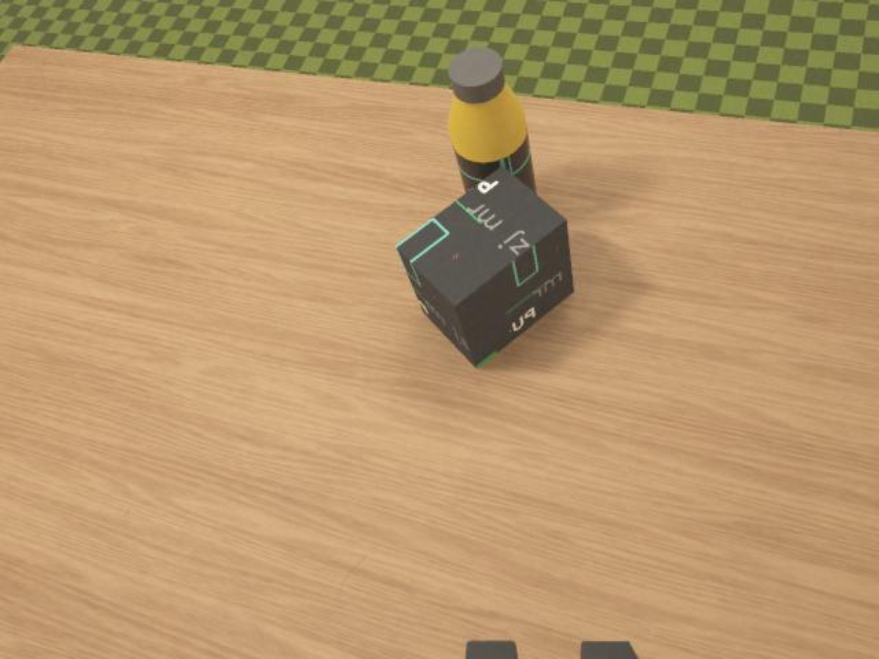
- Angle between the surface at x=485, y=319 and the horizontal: 90°
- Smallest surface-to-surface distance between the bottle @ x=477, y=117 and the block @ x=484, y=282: 0.4 cm
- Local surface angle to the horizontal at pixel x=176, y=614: 0°
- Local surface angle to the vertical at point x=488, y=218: 90°
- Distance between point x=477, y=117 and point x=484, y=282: 9.6 cm
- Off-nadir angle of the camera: 32°
